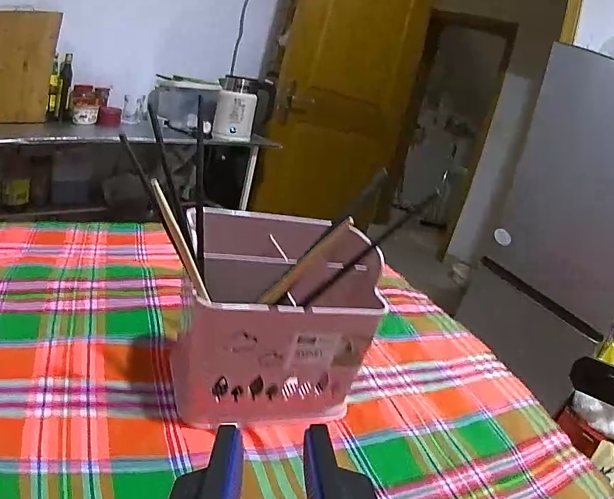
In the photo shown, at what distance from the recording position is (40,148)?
4.384 feet

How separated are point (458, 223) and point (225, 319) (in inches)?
127.91

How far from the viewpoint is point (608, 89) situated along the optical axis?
0.960 metres

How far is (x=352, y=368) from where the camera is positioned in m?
0.336

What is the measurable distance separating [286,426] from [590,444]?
1313mm

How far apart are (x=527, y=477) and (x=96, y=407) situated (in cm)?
38.9

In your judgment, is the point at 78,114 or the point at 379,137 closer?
the point at 78,114

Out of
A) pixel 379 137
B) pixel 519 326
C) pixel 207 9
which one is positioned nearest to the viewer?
pixel 519 326

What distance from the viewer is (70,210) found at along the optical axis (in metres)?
1.467

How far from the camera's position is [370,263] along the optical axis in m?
0.350

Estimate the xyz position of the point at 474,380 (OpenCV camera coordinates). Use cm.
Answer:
(19.3, 14.2, 44.8)

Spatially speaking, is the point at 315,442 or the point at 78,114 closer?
the point at 315,442

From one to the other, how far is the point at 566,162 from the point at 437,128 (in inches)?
117.16

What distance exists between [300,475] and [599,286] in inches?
44.79

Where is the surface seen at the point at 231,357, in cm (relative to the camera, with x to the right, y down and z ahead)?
(-5.2, 7.5, 28.9)

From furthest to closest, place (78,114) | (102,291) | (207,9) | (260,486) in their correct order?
(207,9) > (78,114) > (102,291) > (260,486)

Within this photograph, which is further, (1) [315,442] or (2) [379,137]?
(2) [379,137]

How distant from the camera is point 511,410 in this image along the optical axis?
16.04 inches

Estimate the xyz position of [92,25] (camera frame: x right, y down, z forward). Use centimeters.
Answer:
(-79.7, -92.0, 136.5)

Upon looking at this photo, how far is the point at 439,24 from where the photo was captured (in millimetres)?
3305

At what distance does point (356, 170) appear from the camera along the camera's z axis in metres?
2.165

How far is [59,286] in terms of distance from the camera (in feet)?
1.327

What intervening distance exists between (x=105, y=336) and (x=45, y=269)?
158 mm
